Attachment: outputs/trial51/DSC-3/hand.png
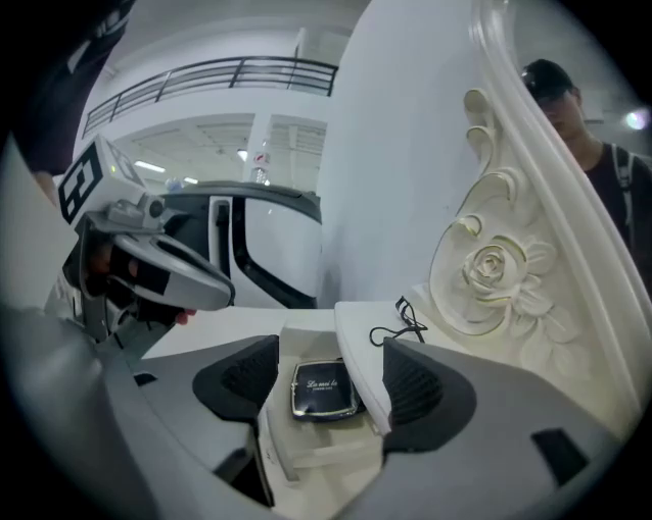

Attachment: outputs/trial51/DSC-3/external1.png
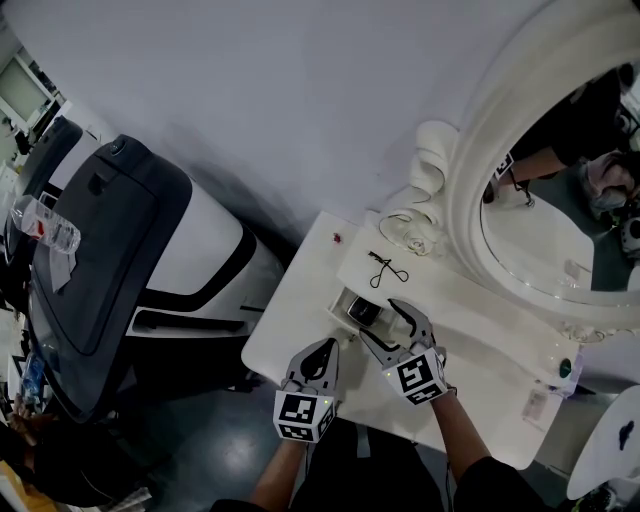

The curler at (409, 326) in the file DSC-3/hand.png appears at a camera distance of sixteen centimetres.
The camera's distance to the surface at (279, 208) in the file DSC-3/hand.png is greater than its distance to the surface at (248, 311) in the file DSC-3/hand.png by thirteen centimetres.
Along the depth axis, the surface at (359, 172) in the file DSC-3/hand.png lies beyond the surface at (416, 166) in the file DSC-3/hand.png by thirty centimetres.
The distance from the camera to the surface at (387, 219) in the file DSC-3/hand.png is thirty-seven centimetres.
